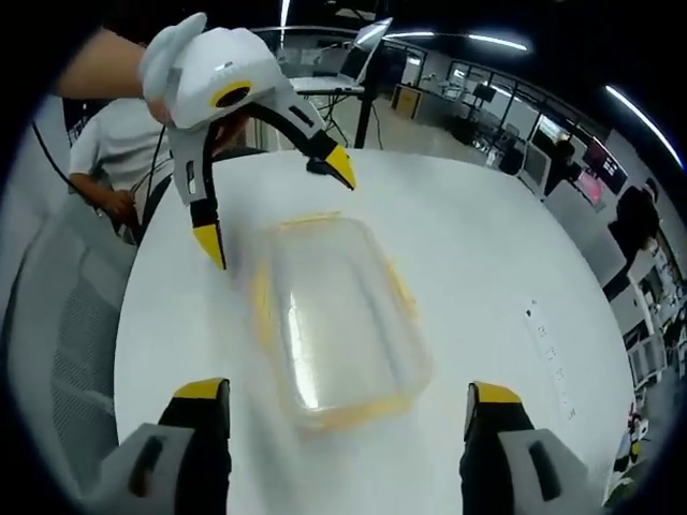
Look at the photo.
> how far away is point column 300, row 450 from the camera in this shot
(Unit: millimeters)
Approximately 152 mm.
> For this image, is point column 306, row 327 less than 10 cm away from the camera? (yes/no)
No.
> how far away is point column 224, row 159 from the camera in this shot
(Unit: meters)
Approximately 0.636 m.
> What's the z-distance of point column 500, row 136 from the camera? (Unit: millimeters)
Approximately 2948 mm.
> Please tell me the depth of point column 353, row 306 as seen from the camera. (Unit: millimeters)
Approximately 248 mm.
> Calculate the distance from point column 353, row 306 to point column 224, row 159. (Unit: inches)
Approximately 28.5 in.
